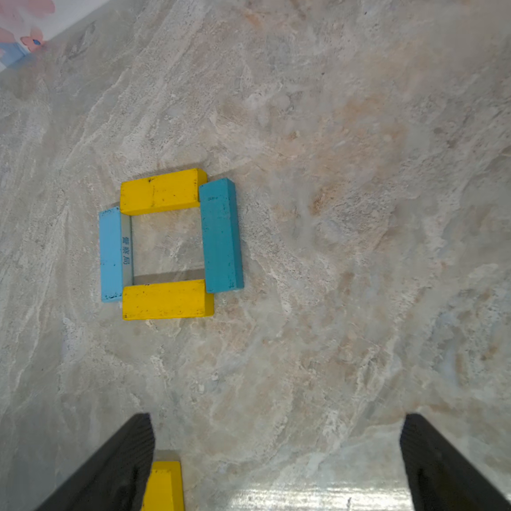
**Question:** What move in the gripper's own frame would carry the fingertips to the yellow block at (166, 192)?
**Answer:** 10.8cm left, 1.5cm up and 21.2cm forward.

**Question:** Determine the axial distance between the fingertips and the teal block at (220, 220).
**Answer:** 18.0cm.

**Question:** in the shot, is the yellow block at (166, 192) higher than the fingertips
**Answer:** Yes.

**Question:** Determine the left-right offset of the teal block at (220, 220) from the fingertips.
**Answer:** 5.4cm left.

